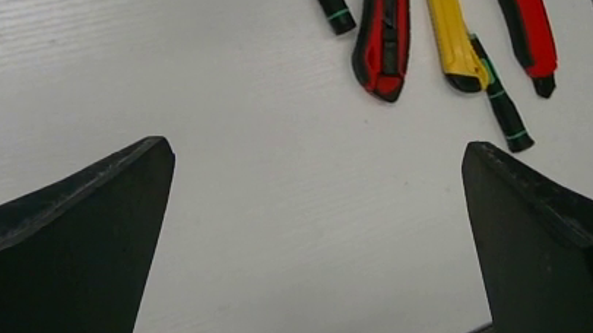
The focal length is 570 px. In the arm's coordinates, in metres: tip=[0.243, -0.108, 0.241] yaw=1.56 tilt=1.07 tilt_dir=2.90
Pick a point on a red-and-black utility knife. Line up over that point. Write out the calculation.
Red-and-black utility knife: at (381, 51)
Where the gripper would land: (191, 159)
Gap right in the picture: about 0.122 m
Gap up in the picture: about 0.074 m
Picture right, in the arm's axes = (cos(yaw), sin(yaw)) = (cos(1.56), sin(1.56)) = (0.011, 1.000)
Picture up, in the arm's axes = (-sin(yaw), cos(yaw)) = (-1.000, 0.011)
Move = gap right * picture right + gap up * picture up = 0.122 * (0.011, 1.000) + 0.074 * (-1.000, 0.011) = (-0.073, 0.123) m
Goal = tip + move = (0.243, -0.108) + (-0.073, 0.123) = (0.170, 0.015) m
Length of the move = sqrt((-0.073)^2 + 0.123^2) = 0.143 m
Already lined up (within 0.02 m)? 0.143 >= 0.02, so no
